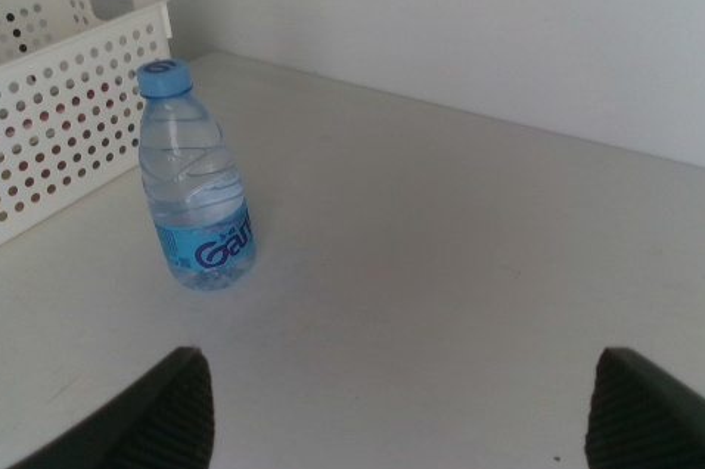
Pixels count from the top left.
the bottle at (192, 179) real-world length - 7 inches.
